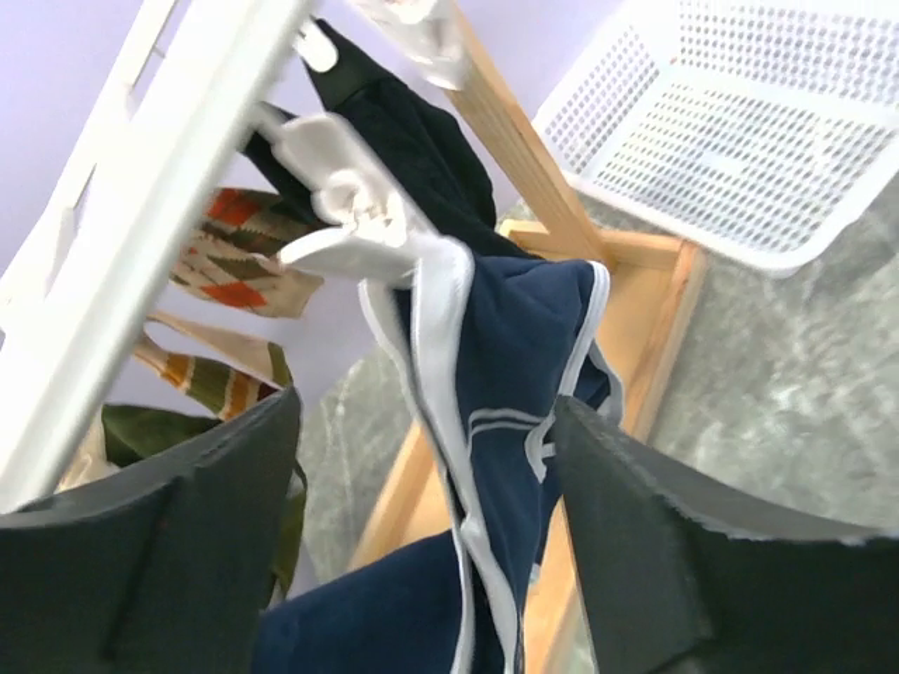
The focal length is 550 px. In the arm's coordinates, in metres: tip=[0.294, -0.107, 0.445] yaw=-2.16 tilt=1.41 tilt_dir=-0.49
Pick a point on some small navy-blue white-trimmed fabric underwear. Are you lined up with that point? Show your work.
Small navy-blue white-trimmed fabric underwear: at (519, 365)
Where the gripper would land if it went straight down: (425, 405)
Error right in the image ≈ 0.020 m
Error up in the image ≈ 0.016 m
Image right, in the arm's axes = (cos(yaw), sin(yaw)) = (cos(-2.16), sin(-2.16)) = (-0.556, -0.831)
Image up, in the arm's axes = (-sin(yaw), cos(yaw)) = (0.831, -0.556)
Move = error right * image right + error up * image up = 0.020 * (-0.556, -0.831) + 0.016 * (0.831, -0.556) = (0.002, -0.026) m
Goal = tip + move = (0.294, -0.107) + (0.002, -0.026) = (0.296, -0.133) m
Length of the move = sqrt(0.002^2 + (-0.026)^2) = 0.026 m
Lined up (within 0.02 m)? 0.026 >= 0.02, so no
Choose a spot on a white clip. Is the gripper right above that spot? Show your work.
White clip: at (351, 211)
Where the gripper would land if it went straight down: (425, 405)
Error right in the image ≈ 0.010 m, after correcting for the viewing angle (in raw pixels, the point is left of the landing spot)
Error up in the image ≈ 0.027 m
Image right, in the arm's axes = (cos(yaw), sin(yaw)) = (cos(-2.16), sin(-2.16)) = (-0.556, -0.831)
Image up, in the arm's axes = (-sin(yaw), cos(yaw)) = (0.831, -0.556)
Move = error right * image right + error up * image up = 0.010 * (-0.556, -0.831) + 0.027 * (0.831, -0.556) = (0.017, -0.023) m
Goal = tip + move = (0.294, -0.107) + (0.017, -0.023) = (0.311, -0.130) m
Length of the move = sqrt(0.017^2 + (-0.023)^2) = 0.029 m
Lined up (within 0.02 m)? 0.029 >= 0.02, so no
